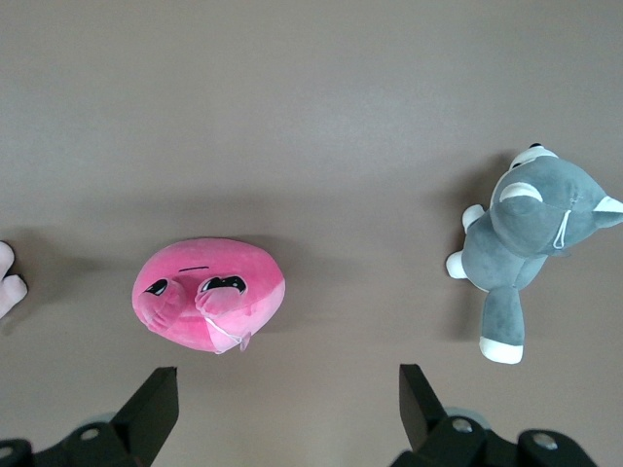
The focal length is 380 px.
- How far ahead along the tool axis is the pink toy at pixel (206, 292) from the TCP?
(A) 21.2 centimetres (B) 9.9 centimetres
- (A) 21.2 centimetres
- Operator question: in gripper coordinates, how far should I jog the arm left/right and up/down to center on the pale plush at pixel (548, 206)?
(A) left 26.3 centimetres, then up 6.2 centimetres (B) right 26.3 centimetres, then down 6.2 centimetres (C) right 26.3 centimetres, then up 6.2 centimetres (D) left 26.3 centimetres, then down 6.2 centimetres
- (C) right 26.3 centimetres, then up 6.2 centimetres
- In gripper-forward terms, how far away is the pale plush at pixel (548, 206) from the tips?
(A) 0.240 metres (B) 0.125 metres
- (A) 0.240 metres
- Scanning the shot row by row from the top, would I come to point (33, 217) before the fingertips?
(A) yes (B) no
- (A) yes
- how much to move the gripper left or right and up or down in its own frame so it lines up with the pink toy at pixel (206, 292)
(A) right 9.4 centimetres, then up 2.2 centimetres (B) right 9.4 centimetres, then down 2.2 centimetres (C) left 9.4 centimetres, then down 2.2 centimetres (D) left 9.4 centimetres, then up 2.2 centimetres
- (C) left 9.4 centimetres, then down 2.2 centimetres
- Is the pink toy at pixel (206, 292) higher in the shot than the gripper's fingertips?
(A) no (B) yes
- (B) yes
